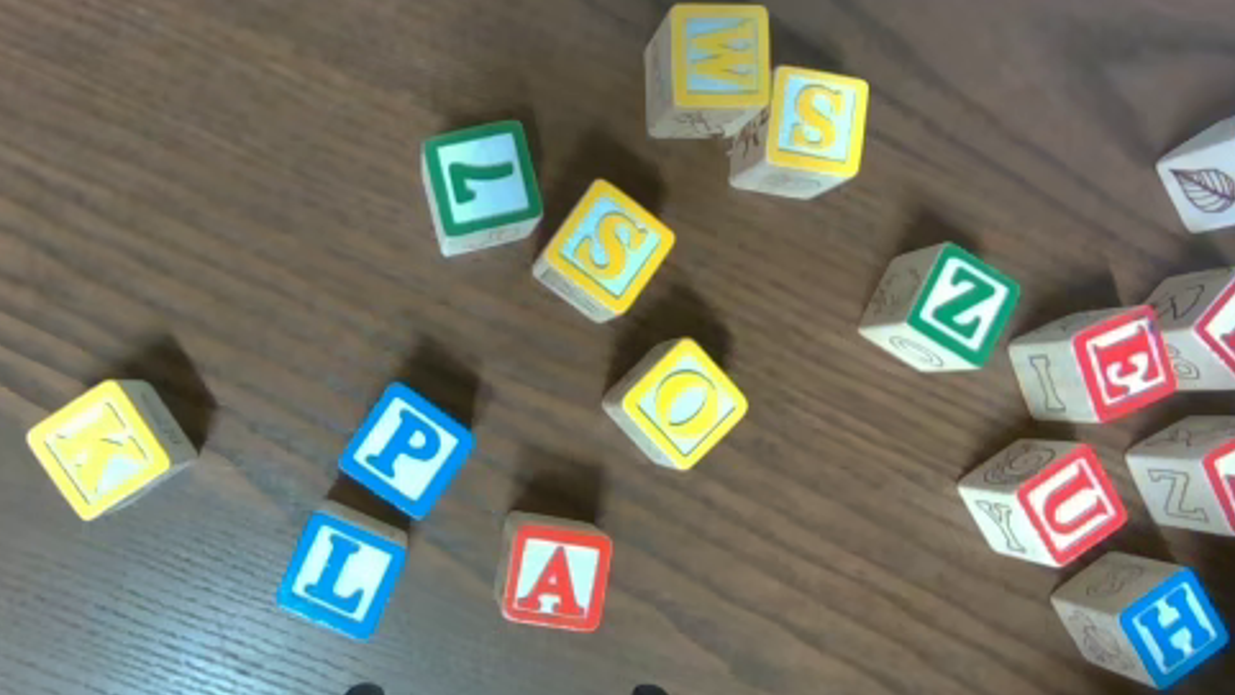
Which side of the yellow-faced cube near <677, 403>, right or left from the camera's view, can a gripper come in from sideways with no risk of bumping the block near <114, 447>? right
If you subtract the horizontal image position of the yellow-faced cube near <677, 403> from that of the block near <114, 447>, measured from the left edge, is the result positive? no
